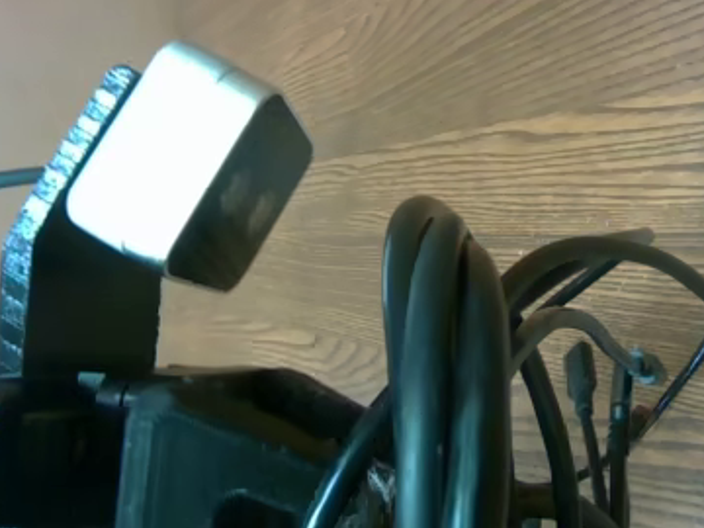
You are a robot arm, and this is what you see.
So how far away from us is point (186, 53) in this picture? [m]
0.130 m.

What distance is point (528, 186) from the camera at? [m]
0.386 m.

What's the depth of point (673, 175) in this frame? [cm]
30.5 cm.

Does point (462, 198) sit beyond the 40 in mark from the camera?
No.

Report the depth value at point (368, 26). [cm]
55.8 cm.

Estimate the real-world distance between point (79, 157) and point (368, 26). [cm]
47.2 cm.

